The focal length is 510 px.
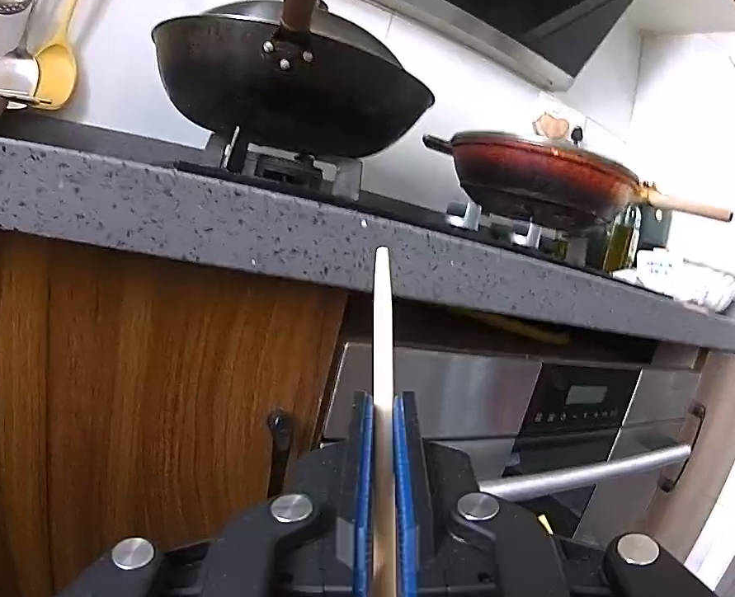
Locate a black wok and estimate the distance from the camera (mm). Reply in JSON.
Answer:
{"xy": [296, 85], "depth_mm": 456}

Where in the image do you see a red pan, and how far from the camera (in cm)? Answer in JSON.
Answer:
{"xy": [544, 176], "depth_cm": 67.2}

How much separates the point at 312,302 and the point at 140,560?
25.5cm

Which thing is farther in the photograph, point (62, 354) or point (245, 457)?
point (245, 457)

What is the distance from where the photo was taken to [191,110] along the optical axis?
520mm

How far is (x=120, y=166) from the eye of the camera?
22.0cm

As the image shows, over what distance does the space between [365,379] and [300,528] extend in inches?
10.83

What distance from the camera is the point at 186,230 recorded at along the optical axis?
0.799 ft

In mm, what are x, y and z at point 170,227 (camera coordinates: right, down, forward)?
(-99, -35, 240)

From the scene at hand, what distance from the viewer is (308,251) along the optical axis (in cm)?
27.7

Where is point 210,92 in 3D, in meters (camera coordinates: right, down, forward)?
(-0.163, -0.212, 0.478)

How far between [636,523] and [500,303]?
56.8 centimetres

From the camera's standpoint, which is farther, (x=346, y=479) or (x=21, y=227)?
(x=21, y=227)

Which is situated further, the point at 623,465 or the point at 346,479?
the point at 623,465

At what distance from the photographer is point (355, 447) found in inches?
3.92

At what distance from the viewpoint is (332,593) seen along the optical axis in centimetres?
6.8

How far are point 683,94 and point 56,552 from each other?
4.954 feet

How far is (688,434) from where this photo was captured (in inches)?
25.95

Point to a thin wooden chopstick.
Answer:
[383, 372]

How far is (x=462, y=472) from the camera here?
0.09 meters

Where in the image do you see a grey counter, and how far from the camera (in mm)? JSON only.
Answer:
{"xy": [57, 176], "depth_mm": 206}
